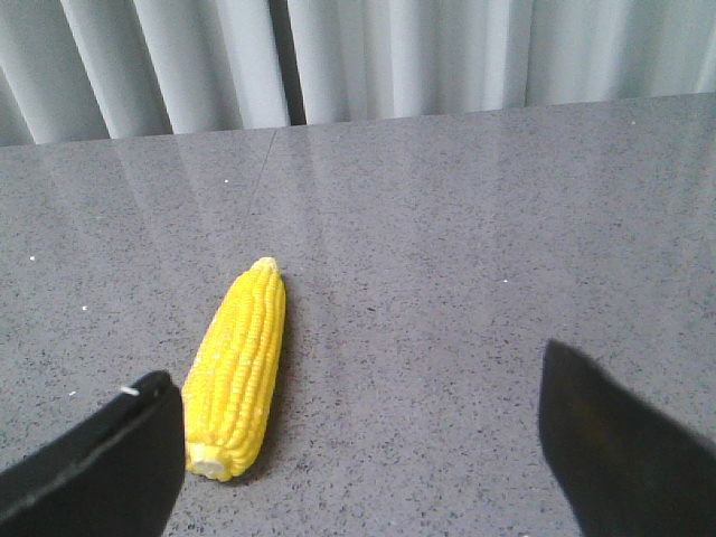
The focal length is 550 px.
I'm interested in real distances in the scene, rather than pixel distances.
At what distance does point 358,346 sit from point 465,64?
43.8 cm

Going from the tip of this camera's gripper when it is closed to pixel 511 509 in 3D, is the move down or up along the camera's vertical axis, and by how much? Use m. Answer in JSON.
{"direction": "down", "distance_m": 0.097}

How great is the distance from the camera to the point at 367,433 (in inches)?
12.86

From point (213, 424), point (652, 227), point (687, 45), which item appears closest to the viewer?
point (213, 424)

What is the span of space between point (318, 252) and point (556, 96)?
0.414 m

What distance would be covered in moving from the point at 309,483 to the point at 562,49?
23.18 inches

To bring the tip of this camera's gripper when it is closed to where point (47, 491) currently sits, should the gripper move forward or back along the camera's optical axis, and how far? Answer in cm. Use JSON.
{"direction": "back", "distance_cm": 4.4}

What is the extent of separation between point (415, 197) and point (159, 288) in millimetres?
251

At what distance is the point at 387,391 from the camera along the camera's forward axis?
35.1 cm

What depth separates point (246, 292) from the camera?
14.80 inches

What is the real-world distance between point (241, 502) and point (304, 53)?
52.8cm

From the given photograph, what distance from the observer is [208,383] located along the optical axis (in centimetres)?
30.6

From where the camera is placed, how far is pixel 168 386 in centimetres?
10.8

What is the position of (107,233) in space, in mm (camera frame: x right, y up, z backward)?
(-239, 22, -537)

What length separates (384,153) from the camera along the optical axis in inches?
24.50

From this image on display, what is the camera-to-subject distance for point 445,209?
0.516 metres

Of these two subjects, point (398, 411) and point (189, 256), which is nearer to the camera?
point (398, 411)

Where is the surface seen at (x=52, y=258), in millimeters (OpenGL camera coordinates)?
(-277, -3, -508)

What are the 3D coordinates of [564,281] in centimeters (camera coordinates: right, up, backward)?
(15.9, -2.0, -41.9)

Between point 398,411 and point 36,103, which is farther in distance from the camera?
point 36,103

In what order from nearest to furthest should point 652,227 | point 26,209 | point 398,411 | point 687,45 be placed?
1. point 398,411
2. point 652,227
3. point 26,209
4. point 687,45

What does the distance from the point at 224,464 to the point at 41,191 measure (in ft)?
1.546

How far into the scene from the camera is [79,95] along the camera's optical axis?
0.723 m

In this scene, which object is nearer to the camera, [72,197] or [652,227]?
[652,227]

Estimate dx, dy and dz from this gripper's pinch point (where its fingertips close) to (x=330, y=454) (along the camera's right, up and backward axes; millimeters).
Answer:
(-17, -82, -201)

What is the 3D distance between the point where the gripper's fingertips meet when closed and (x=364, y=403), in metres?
0.236

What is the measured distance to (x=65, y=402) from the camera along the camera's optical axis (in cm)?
36.6
